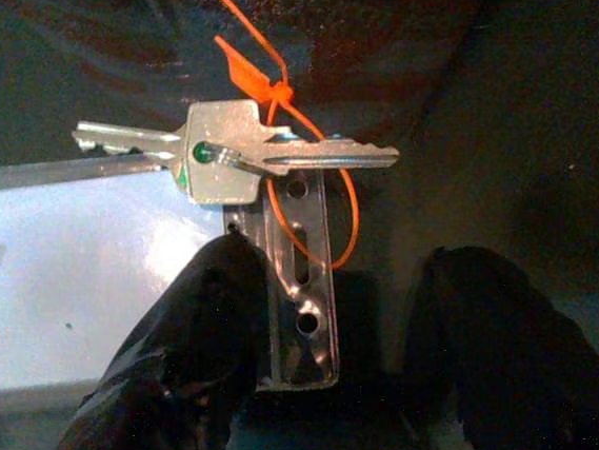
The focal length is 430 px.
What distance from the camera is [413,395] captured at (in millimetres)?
100

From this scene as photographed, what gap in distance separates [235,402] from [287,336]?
0.82 inches

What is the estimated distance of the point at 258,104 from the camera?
0.359ft

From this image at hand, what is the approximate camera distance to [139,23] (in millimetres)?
122

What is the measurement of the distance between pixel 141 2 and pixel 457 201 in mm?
106

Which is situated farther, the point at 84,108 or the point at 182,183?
the point at 84,108

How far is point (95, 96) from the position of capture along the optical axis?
11.9cm

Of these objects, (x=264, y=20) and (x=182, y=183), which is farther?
(x=264, y=20)

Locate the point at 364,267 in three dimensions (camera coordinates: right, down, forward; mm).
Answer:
(17, 11, 108)

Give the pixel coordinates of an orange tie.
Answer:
(281, 93)

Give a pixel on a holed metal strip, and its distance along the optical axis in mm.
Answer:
(303, 289), 99 mm

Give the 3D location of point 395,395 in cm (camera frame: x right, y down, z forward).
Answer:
(2.3, 4.1, 10.1)

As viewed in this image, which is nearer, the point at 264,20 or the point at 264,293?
the point at 264,293

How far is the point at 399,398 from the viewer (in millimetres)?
101

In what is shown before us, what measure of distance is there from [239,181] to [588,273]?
0.282 feet

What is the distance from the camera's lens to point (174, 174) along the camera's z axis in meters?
0.10

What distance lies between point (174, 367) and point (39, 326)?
0.206 ft

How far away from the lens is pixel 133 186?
113 mm

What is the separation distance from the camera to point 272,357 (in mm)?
97
